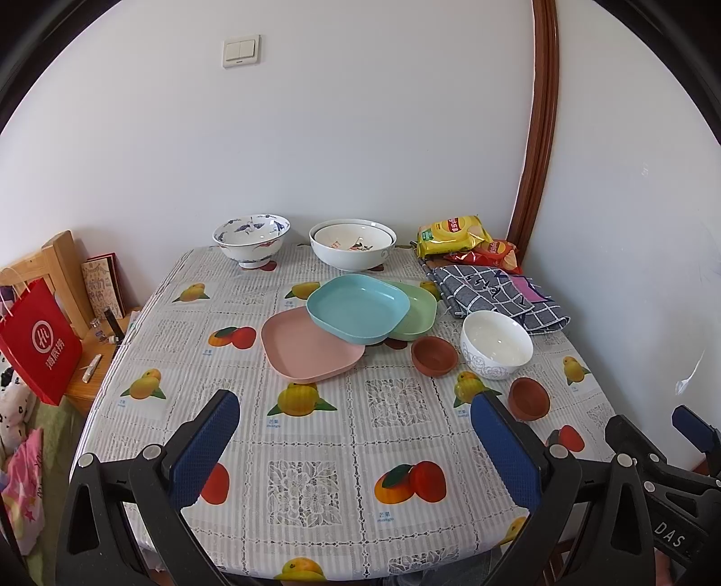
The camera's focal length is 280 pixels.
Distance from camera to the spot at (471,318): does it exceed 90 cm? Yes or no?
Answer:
No.
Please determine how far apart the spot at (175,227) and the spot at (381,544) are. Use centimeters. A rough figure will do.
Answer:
Around 84 cm.
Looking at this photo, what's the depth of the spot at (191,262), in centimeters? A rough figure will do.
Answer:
It's about 61 cm away.
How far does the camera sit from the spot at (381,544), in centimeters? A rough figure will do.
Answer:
Maybe 21 cm.
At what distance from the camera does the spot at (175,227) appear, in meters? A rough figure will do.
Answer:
0.63 m from the camera.
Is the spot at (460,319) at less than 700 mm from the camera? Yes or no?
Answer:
Yes.
